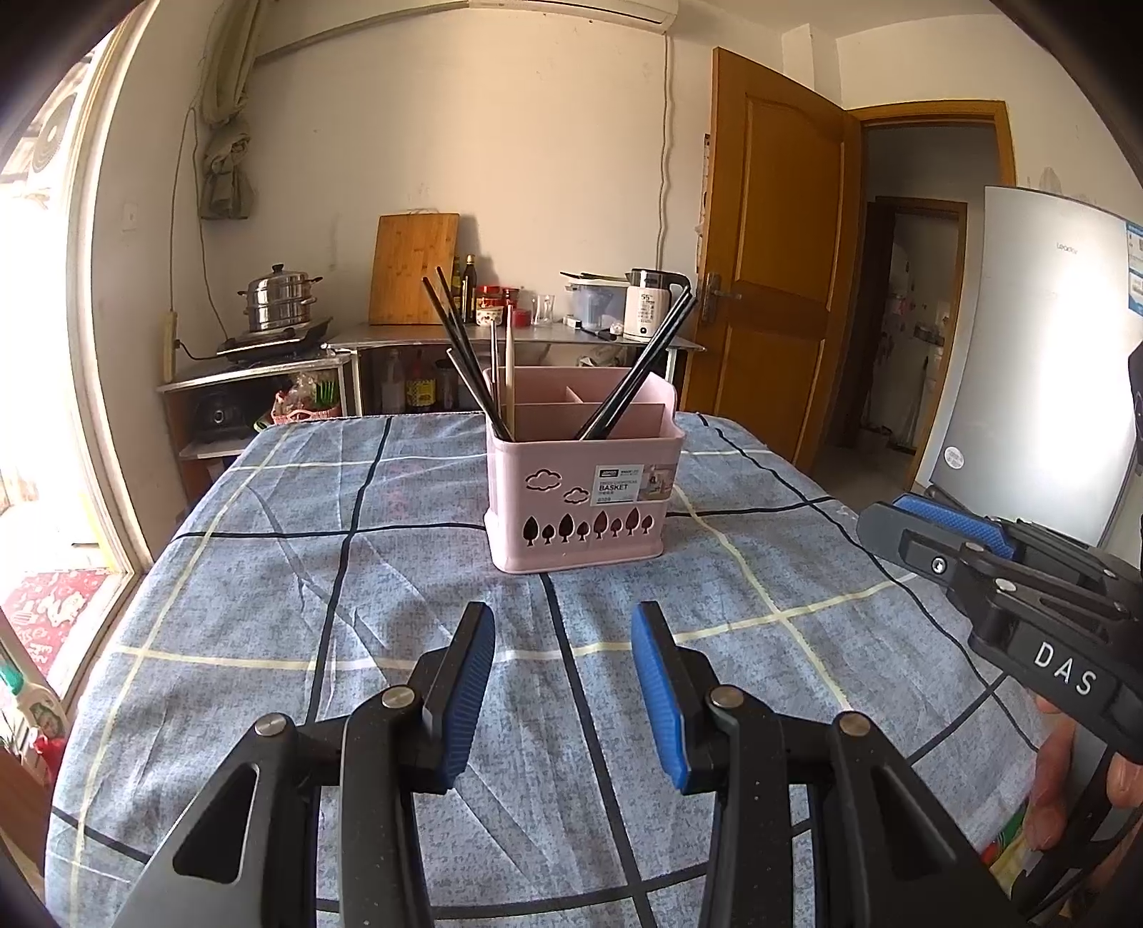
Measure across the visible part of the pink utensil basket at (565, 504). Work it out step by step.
Real span ≈ 17.3 cm
Edge pixels: (583, 566), (585, 367)
Apparent span = √((585 − 583)² + (566 − 367)²) = 199 px
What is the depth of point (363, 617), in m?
0.277
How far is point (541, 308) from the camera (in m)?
1.560
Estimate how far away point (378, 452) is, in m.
0.511
